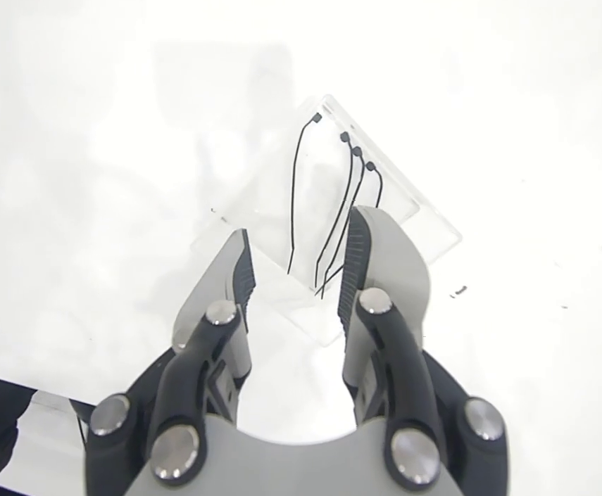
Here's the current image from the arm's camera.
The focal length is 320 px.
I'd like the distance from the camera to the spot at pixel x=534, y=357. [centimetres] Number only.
24.0

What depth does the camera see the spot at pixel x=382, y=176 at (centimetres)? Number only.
17.4

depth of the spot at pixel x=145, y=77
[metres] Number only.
0.148

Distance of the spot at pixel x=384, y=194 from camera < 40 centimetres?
yep

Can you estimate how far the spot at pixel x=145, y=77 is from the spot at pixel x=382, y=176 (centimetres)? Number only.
13.2

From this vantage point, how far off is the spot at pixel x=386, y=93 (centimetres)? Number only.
15.5

